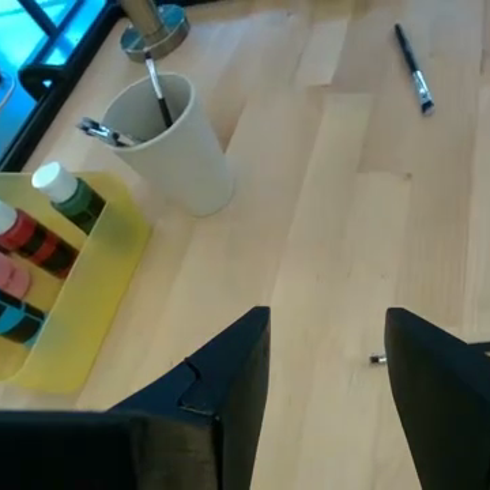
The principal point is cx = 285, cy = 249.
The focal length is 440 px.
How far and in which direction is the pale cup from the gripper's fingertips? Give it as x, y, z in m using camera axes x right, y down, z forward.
-0.092, -0.101, 0.211
